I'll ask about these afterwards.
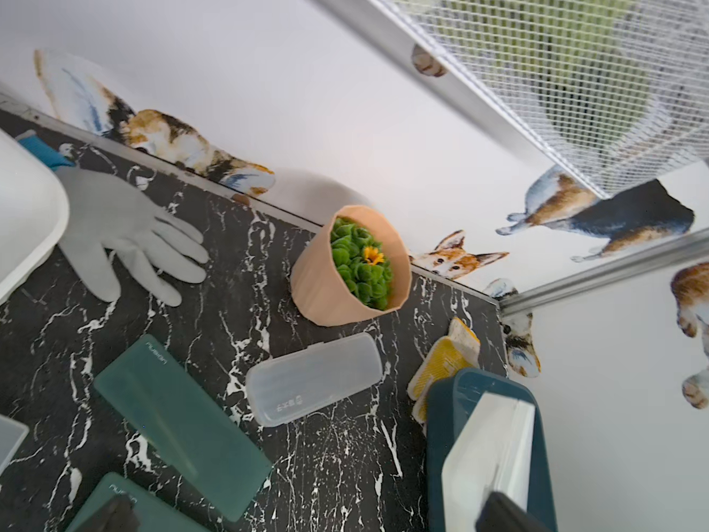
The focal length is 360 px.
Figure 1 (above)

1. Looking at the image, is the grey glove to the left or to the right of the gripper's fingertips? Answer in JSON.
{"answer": "left"}
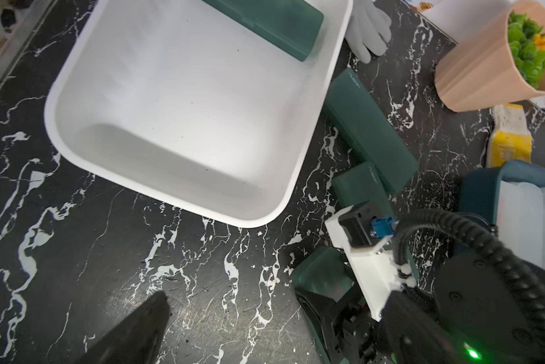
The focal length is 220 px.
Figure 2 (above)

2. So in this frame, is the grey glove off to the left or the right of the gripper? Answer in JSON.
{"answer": "right"}
